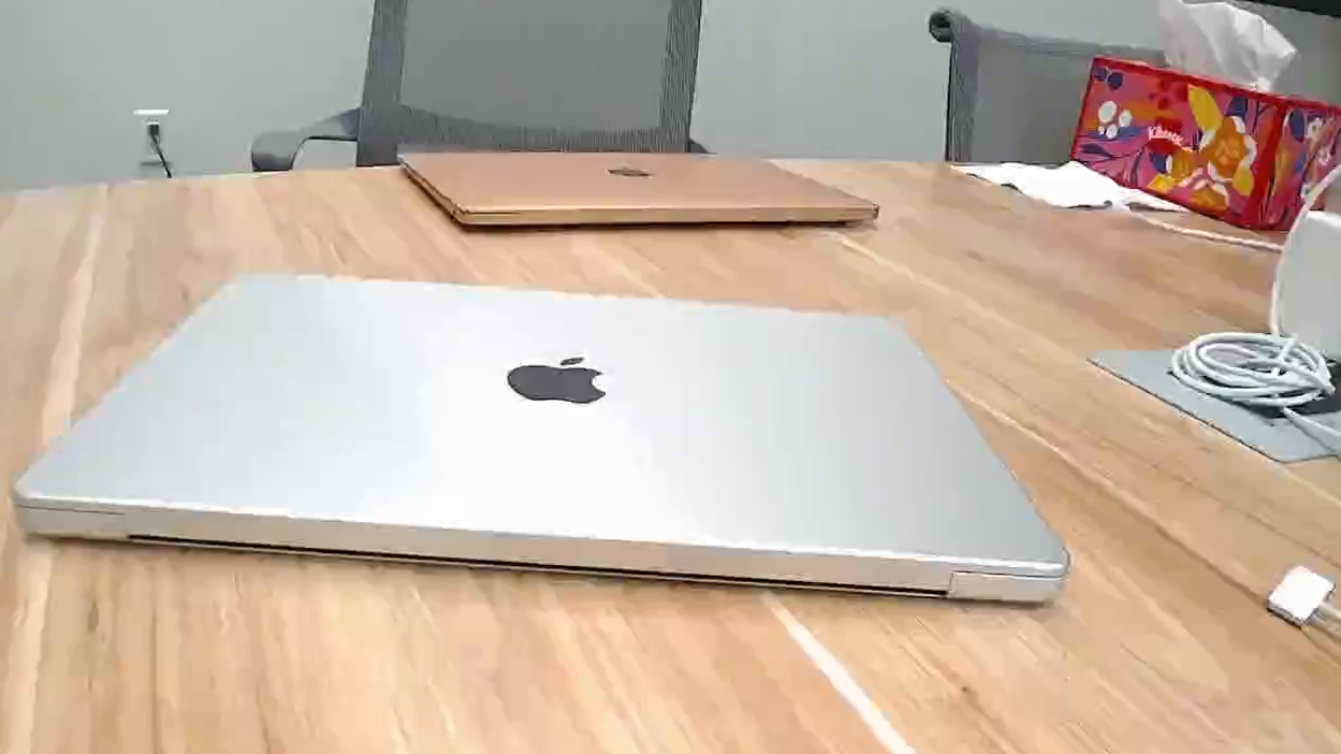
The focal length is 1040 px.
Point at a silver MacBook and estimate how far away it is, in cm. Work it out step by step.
Pixel: (315, 415)
Edge pixels: (103, 400), (999, 461)
Size in the image = √((999 - 103)² + (461 - 400)²) = 898 px
Actual size ≈ 31.0 cm
Depth = focal length × actual size / size in the image = 1040 × 31.0 / 898 = 35.9 cm
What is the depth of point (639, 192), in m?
0.704
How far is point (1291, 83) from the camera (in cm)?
132.3
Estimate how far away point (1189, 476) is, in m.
0.401
